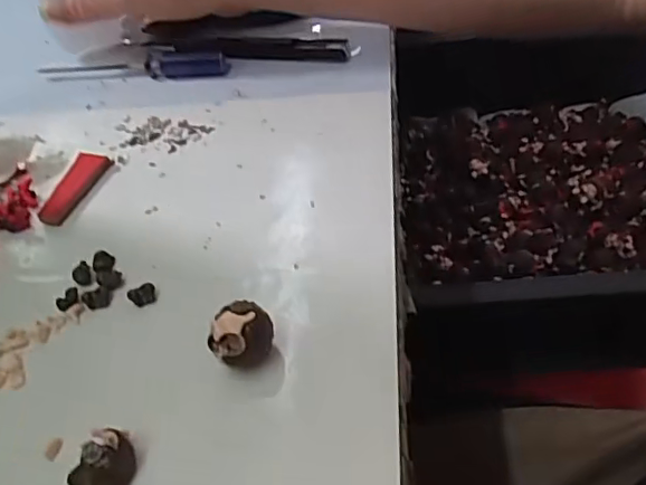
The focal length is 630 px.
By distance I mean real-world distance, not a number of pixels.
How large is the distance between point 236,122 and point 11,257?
0.138 metres

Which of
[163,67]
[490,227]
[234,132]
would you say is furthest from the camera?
[490,227]

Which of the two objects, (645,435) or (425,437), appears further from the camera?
(425,437)

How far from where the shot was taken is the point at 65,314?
10.88 inches

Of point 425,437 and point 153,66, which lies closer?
point 153,66

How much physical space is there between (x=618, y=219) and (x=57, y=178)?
53.1 cm

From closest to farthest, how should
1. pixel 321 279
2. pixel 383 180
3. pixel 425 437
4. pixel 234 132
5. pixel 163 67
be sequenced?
1. pixel 321 279
2. pixel 383 180
3. pixel 234 132
4. pixel 163 67
5. pixel 425 437

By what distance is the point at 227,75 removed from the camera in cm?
40.0

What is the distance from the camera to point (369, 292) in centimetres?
27.9

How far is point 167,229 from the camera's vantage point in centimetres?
30.8

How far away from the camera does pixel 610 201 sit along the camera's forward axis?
64.3 centimetres

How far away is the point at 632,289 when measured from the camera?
0.474 metres

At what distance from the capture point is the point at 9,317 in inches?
10.96

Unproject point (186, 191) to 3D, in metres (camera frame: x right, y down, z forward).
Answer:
(-0.070, -0.026, 0.325)

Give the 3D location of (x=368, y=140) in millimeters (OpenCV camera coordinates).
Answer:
(24, -55, 339)

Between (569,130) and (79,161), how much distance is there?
60.8 centimetres

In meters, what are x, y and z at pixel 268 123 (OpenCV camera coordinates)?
(-0.031, -0.067, 0.357)

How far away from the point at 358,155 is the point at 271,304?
0.097 metres

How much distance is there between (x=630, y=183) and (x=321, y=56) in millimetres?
434

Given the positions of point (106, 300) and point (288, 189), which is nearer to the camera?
point (106, 300)

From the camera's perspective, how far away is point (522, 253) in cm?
58.8

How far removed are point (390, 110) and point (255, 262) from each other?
0.129 meters

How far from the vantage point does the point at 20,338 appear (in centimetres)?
27.1
